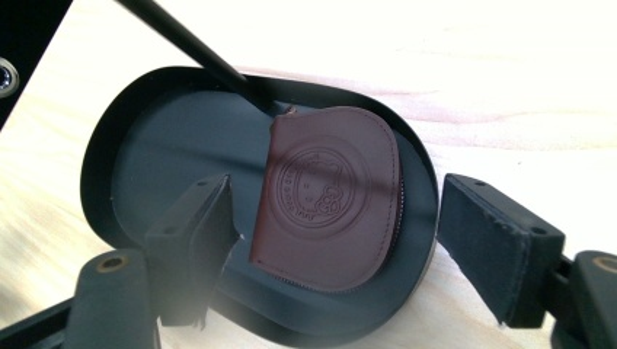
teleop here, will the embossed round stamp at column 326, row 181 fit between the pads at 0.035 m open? no
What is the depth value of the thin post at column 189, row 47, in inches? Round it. 7 in
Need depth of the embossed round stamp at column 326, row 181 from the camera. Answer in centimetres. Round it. 18 cm
